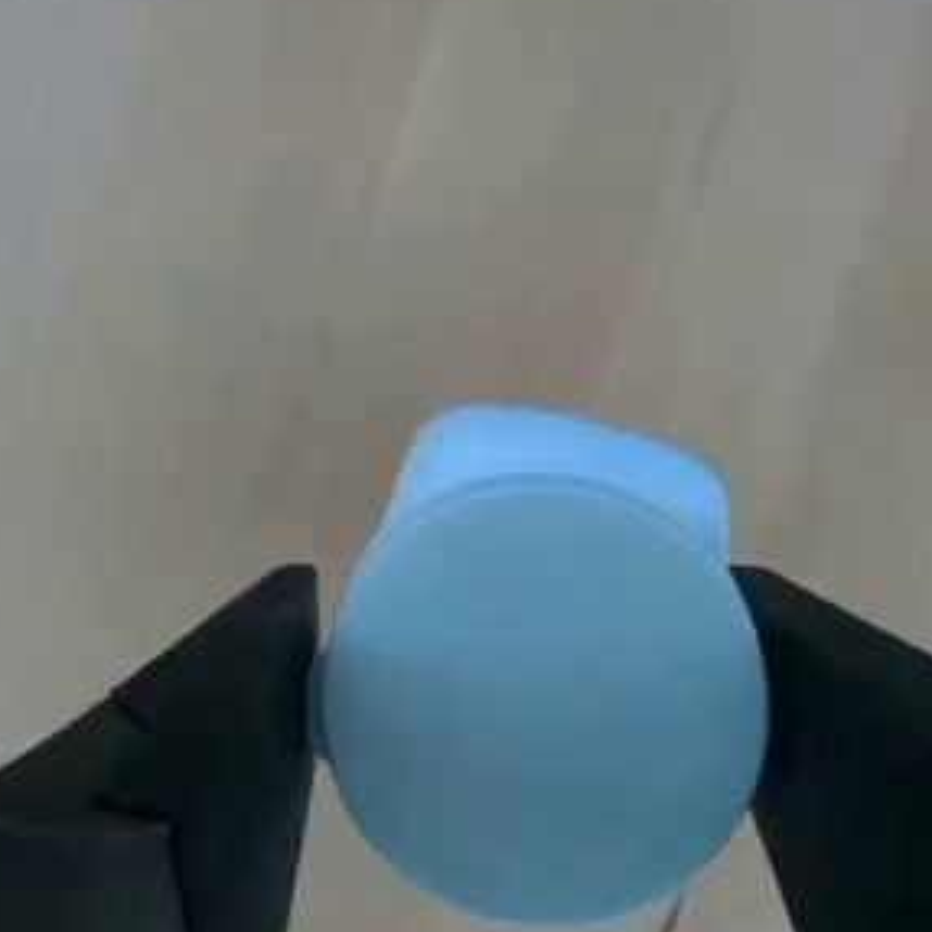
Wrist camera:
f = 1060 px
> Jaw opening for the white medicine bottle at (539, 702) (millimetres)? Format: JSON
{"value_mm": 39}
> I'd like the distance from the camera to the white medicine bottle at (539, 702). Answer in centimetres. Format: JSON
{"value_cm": 9.3}
